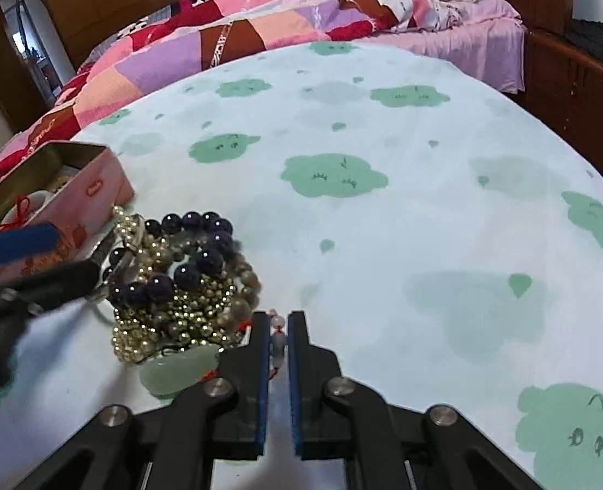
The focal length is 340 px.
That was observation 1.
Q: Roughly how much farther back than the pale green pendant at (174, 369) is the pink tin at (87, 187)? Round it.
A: around 8 cm
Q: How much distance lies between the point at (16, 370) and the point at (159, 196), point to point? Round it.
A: around 17 cm
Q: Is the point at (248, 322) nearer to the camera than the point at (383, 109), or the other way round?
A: the point at (248, 322)
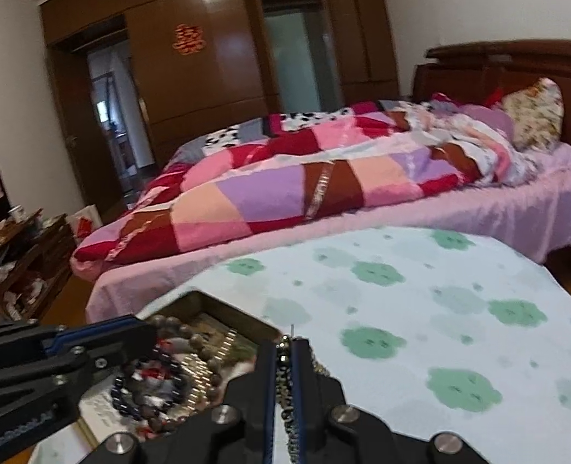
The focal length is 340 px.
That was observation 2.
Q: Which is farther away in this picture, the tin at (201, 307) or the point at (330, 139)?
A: the point at (330, 139)
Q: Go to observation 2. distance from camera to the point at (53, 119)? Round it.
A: around 261 cm
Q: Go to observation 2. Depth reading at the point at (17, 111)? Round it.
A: around 202 cm
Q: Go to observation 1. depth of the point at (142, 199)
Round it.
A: around 24 cm
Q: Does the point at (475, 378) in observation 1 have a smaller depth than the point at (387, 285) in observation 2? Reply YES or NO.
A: YES
